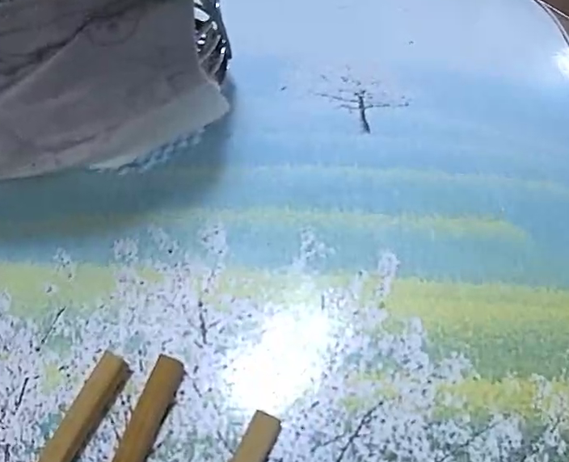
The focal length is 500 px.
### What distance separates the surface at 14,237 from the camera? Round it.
16 cm

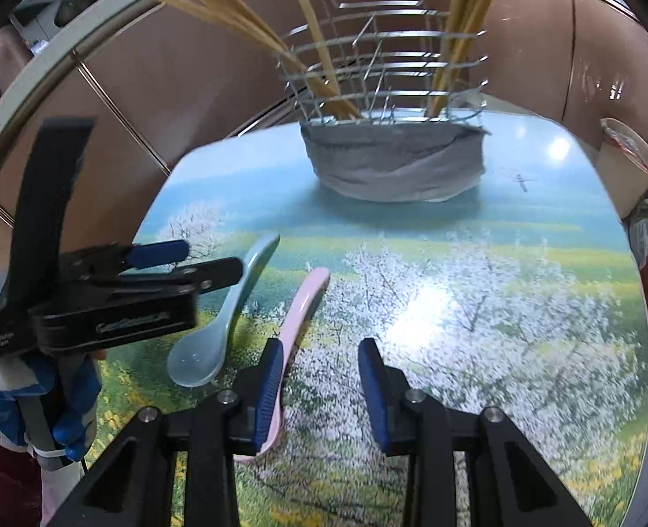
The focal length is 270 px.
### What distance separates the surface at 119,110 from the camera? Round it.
28 cm

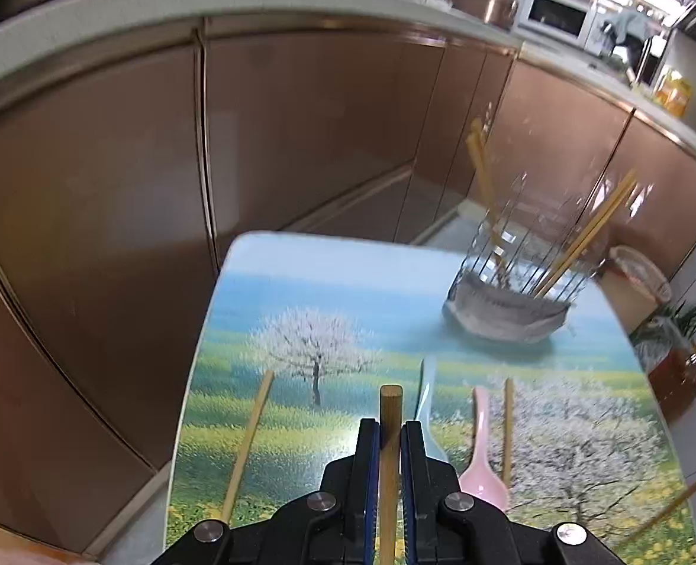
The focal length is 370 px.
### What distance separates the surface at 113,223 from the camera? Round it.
32 cm

